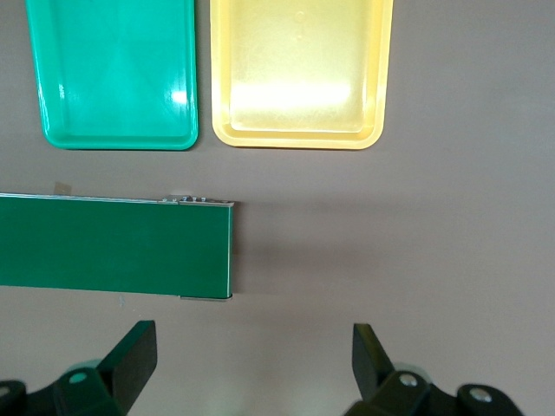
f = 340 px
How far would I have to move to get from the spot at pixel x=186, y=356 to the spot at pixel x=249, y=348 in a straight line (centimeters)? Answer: 12.3 centimeters
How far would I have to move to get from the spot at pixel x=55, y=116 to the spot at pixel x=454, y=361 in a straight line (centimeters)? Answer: 82.2 centimeters
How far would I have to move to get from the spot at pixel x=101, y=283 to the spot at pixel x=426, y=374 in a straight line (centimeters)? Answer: 60.1 centimeters
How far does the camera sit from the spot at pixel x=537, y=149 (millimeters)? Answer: 538 millimeters
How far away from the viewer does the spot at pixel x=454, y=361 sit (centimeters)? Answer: 61.9 centimeters
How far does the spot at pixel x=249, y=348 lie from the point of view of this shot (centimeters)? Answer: 62.8 centimeters
